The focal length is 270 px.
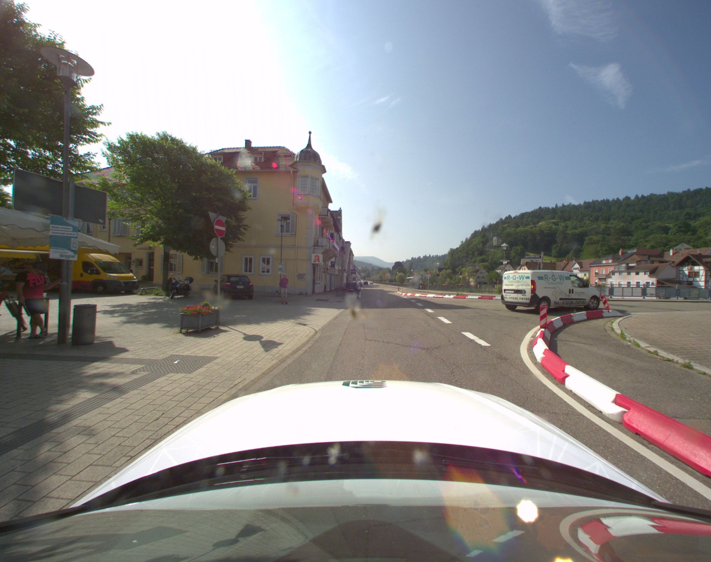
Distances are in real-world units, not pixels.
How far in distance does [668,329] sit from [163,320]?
1496 cm

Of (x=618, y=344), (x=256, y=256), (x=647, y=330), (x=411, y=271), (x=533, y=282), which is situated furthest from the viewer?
(x=411, y=271)

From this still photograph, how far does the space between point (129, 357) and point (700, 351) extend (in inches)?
426

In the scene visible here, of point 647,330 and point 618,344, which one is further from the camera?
point 647,330

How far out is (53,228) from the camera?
5.34 meters

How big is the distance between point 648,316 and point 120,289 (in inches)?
1000

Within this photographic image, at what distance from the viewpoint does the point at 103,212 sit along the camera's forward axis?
813cm

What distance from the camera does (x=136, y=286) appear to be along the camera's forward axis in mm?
17129

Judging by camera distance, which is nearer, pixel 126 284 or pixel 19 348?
pixel 19 348

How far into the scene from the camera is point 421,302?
16774 millimetres

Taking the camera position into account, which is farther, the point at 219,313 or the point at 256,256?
the point at 256,256

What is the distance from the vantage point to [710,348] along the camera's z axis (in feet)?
17.5

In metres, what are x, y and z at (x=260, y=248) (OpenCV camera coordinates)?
(-8.55, -2.59, 22.84)

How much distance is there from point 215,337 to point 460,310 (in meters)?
10.1

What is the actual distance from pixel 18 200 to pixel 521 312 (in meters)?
16.4

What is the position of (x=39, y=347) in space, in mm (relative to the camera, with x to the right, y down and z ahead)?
(-6201, 1298, 5139)

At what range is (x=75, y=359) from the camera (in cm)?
456

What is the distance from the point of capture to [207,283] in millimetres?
23332

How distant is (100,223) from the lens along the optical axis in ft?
26.4

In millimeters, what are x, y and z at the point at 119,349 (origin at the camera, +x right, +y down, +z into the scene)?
(-4767, 1373, 5267)

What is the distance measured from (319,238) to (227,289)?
30.8 ft

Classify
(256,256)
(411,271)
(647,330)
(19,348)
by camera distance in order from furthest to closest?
(411,271), (256,256), (647,330), (19,348)

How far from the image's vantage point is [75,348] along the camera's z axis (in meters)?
5.19
